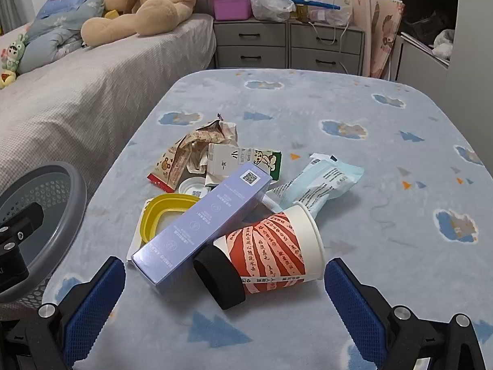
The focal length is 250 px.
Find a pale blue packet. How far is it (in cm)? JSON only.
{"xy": [322, 182], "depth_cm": 24.7}
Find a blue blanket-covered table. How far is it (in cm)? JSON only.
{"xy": [408, 251], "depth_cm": 21.6}
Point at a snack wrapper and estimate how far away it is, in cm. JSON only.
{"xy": [185, 153], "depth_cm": 30.8}
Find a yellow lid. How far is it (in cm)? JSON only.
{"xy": [166, 212], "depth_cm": 28.9}
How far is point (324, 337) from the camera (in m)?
0.176
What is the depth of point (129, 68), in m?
0.697
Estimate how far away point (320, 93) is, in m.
0.482
